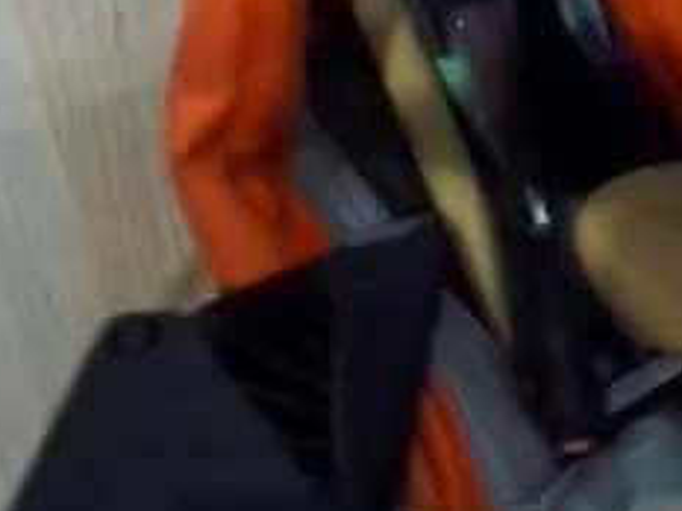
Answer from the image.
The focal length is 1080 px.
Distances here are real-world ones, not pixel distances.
The Euclidean distance from pixel (72,227) to pixel (560,327) measures 12 cm.
The scene depth at pixel (148,348) is 15 cm.
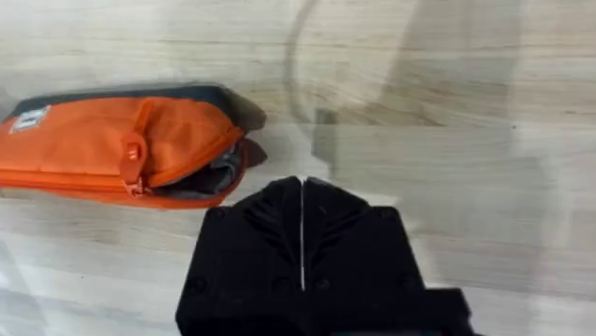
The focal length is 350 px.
The Euclidean distance from pixel (179,228) to pixel (7,209) measures 22 cm.
The scene depth at pixel (26,87) is 32 cm.
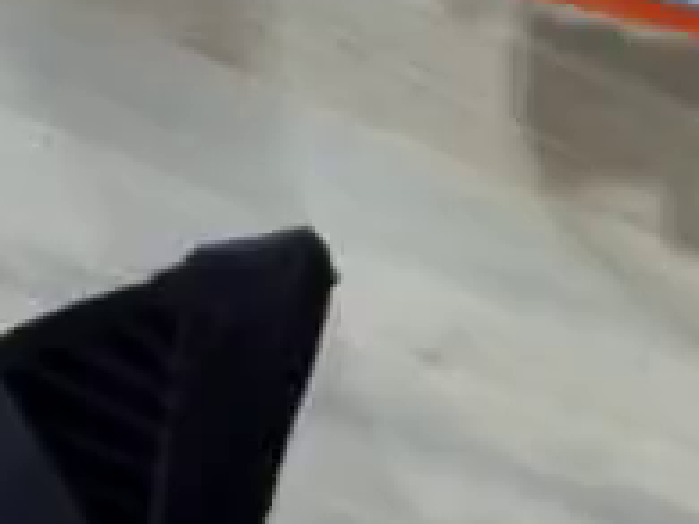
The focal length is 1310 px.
The Euclidean distance from pixel (632,138) to pixel (353,489) measures 17 cm.
The scene depth at pixel (428,77) is 47 cm.
